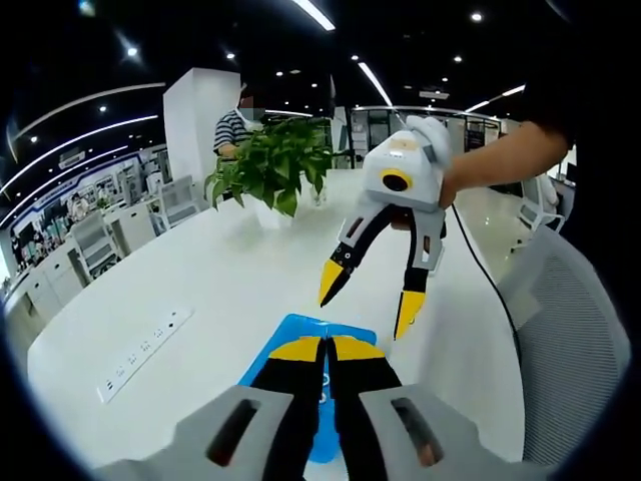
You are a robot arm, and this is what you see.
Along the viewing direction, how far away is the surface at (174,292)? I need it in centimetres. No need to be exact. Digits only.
40
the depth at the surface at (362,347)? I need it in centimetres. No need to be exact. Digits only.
9
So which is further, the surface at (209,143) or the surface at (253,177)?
surface at (209,143)
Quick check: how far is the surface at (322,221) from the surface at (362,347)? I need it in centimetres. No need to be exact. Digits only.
62
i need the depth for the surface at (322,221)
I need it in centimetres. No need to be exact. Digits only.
70
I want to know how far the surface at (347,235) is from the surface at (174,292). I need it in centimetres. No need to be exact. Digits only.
44
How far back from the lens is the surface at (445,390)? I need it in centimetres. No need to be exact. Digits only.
18
